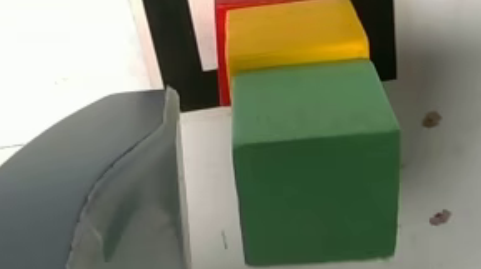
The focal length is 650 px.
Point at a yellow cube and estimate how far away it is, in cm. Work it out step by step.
Pixel: (300, 32)
Endpoints: (227, 45), (360, 24)
Apparent size = √((360 − 227)² + (45 − 24)²) = 135 px
Real size ≈ 3.9 cm
Depth = focal length × real size ÷ apparent size = 650 × 3.9 ÷ 135 = 18.8 cm
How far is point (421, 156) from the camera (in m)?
0.29
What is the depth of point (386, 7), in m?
0.26
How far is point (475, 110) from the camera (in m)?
0.28
